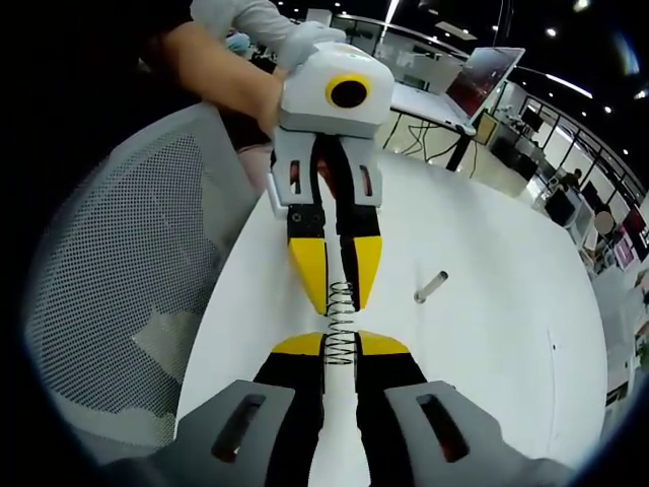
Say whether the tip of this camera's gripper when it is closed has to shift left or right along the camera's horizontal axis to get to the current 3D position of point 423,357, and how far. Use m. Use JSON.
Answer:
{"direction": "right", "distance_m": 0.096}

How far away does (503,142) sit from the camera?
3310 mm

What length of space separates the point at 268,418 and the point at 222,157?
29.1cm

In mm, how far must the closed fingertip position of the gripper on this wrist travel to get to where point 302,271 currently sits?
48

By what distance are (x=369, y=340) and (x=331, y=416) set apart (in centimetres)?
13.0

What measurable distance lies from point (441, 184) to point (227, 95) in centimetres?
46.3

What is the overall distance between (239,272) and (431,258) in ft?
0.864

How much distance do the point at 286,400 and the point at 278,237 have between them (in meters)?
0.239

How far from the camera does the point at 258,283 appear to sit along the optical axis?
229 mm

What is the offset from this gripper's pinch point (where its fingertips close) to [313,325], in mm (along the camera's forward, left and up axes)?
(85, 25, -28)

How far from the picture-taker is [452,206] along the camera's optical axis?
400 millimetres

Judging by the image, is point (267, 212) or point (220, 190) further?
point (267, 212)

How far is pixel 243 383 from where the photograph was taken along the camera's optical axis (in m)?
0.055

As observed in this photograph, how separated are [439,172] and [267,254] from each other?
1.515 feet

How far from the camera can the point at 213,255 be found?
0.246m

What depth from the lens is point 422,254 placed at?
0.299 m

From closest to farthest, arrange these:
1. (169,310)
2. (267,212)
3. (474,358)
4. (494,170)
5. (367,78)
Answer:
(367,78), (169,310), (474,358), (267,212), (494,170)

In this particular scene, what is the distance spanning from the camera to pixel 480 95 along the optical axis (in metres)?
0.330

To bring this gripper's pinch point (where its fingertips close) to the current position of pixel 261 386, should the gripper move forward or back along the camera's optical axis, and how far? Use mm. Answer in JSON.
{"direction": "back", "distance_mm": 71}

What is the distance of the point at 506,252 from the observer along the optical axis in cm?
34.4

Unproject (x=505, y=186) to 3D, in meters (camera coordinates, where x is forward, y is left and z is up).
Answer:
(2.682, -2.879, 0.888)

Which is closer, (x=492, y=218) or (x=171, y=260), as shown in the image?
(x=171, y=260)

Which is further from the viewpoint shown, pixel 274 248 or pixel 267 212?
pixel 267 212

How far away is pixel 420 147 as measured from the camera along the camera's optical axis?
2629 millimetres

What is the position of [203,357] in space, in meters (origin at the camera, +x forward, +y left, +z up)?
(0.162, 0.131, -0.119)

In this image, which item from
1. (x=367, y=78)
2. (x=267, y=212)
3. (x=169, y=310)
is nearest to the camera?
(x=367, y=78)

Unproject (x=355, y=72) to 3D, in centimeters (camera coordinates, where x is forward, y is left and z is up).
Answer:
(9.7, -1.2, 9.6)
